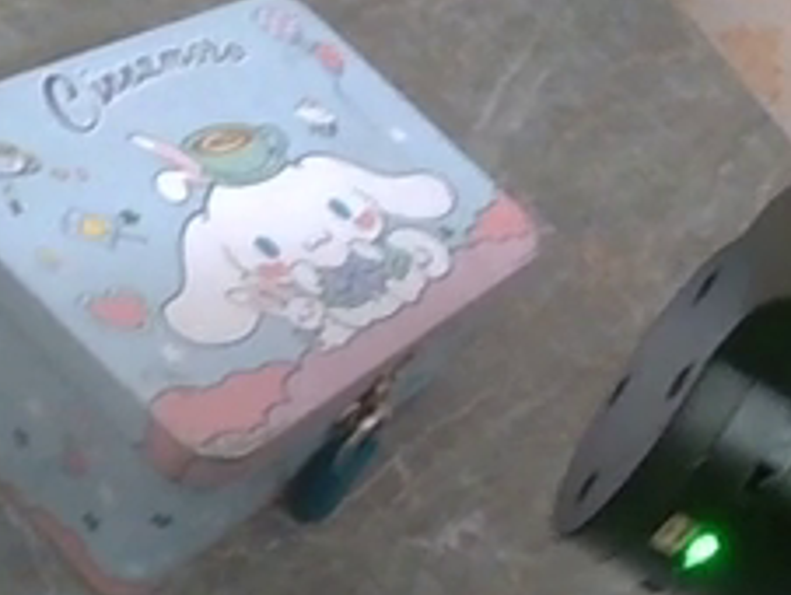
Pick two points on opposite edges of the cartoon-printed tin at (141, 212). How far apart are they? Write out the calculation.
Physical size ~ 14.8 cm
Endpoints: (18, 75), (362, 458)
Size in pixels = sqrt((362 - 18)**2 + (458 - 75)**2) = 515 px
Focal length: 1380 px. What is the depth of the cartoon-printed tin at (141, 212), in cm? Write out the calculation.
Depth = focal length * physical size / size in pixels = 1380 * 14.8 / 515 = 39.7 cm
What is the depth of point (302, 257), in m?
0.390
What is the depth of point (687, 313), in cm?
21.3
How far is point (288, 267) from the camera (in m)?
0.385
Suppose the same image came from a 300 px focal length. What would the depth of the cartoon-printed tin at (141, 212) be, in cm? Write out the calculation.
Depth = focal length * physical size / size in pixels = 300 * 14.8 / 515 = 8.6 cm
